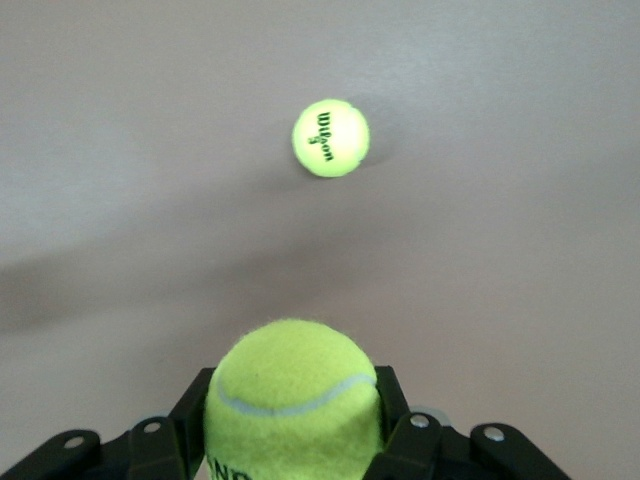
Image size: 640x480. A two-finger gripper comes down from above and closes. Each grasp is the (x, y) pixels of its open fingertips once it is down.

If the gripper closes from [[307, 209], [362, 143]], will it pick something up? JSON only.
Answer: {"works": false, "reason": "finger_hits_object"}

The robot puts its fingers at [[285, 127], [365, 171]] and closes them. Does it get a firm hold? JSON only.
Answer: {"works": true}

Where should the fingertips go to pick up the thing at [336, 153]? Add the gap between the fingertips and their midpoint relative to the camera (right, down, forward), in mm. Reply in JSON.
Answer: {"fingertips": [[299, 100], [362, 176]], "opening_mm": 88, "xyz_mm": [8, -93, 351]}

